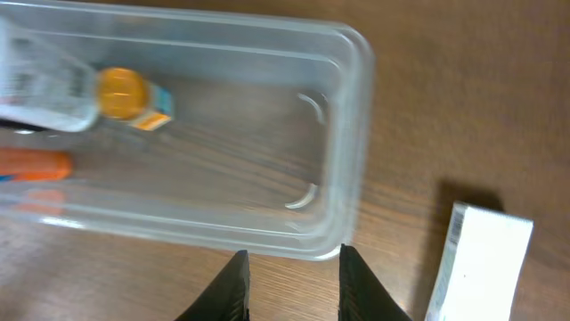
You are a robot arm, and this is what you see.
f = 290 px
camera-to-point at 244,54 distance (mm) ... 271
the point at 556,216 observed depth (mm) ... 246
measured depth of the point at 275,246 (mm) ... 260
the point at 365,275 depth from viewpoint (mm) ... 74
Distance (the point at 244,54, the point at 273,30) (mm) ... 36
